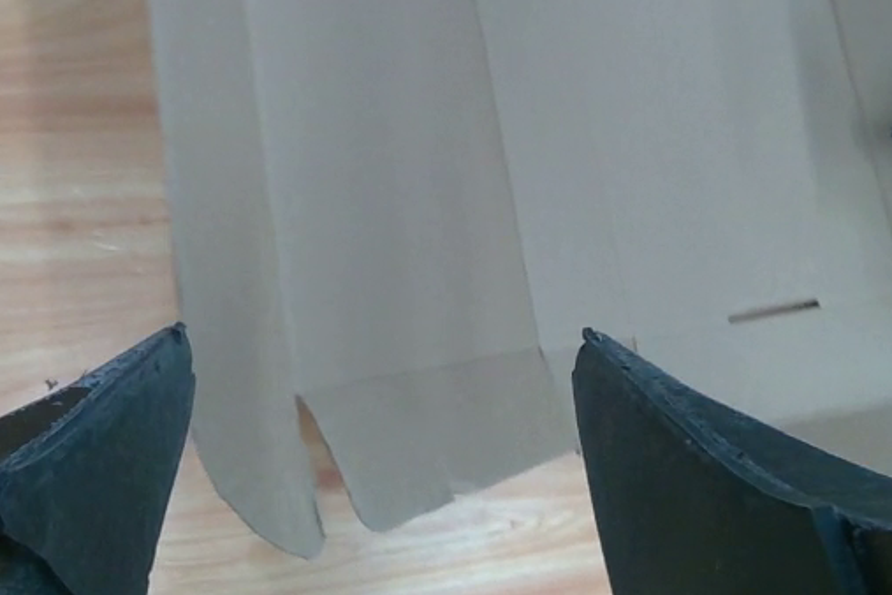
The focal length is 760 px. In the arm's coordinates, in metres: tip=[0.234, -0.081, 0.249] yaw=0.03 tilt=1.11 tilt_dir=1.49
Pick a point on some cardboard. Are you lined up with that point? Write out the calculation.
Cardboard: pixel (549, 51)
Going straight down, the gripper lands at: (280, 386)
Error right in the picture ≈ 0.150 m
Error up in the picture ≈ 0.198 m
Picture right, in the arm's axes = (cos(yaw), sin(yaw)) = (cos(0.03), sin(0.03)) = (1.000, 0.030)
Picture up, in the arm's axes = (-sin(yaw), cos(yaw)) = (-0.030, 1.000)
Move = error right × picture right + error up × picture up = 0.150 × (1.000, 0.030) + 0.198 × (-0.030, 1.000) = (0.144, 0.203) m
Goal = tip + move = (0.234, -0.081) + (0.144, 0.203) = (0.378, 0.122) m
Distance to move = √(0.144² + 0.203²) = 0.249 m
Lined up (within 0.02 m)? 0.249 ≥ 0.02, so no
